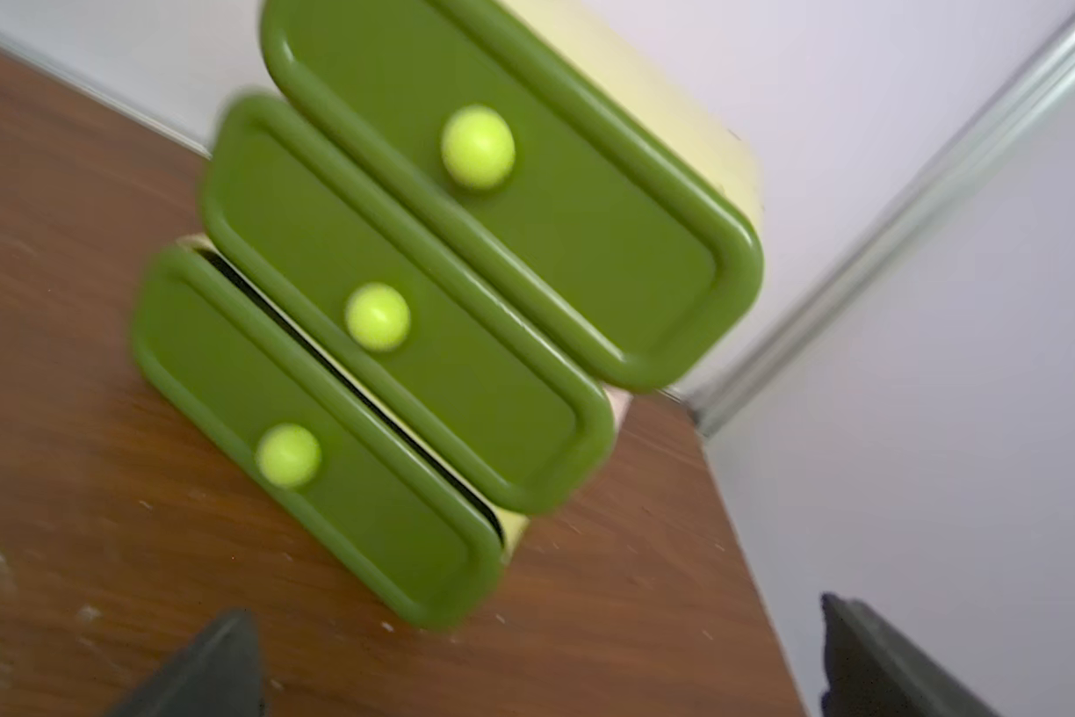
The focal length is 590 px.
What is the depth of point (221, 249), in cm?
24.9
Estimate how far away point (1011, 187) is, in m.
0.483
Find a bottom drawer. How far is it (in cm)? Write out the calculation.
Location: (225, 355)
Opposite edges: (143, 287), (487, 591)
Span in pixels = √((487 - 143)² + (591 - 287)²) = 459 px
True span ≈ 19.8 cm
Depth = focal length · true span / span in pixels = 590 · 19.8 / 459 = 25.5 cm
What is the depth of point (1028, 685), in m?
0.374
